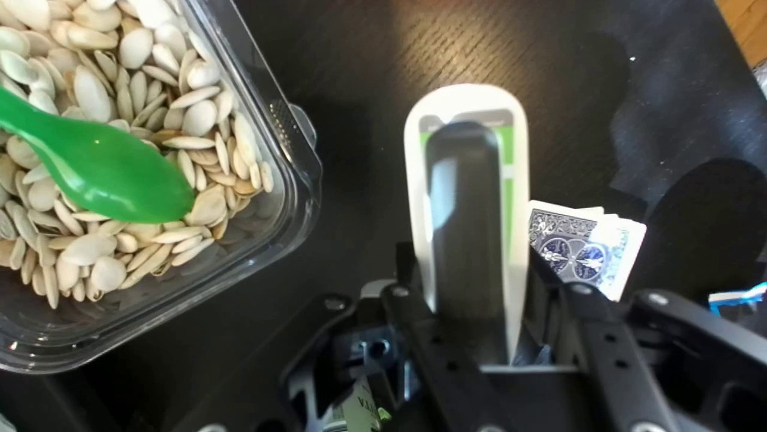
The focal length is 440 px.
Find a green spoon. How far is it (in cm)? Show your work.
Position in the image: (112, 174)
Edge pixels: (76, 203), (104, 124)
Apparent size = √((104 - 76)² + (203 - 124)²) = 84 px
Physical size ≈ 3.1 cm
Depth = focal length × physical size / apparent size = 440 × 3.1 / 84 = 16.2 cm
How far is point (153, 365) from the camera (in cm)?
24.9
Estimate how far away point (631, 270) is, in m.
0.308
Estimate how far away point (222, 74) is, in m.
0.170
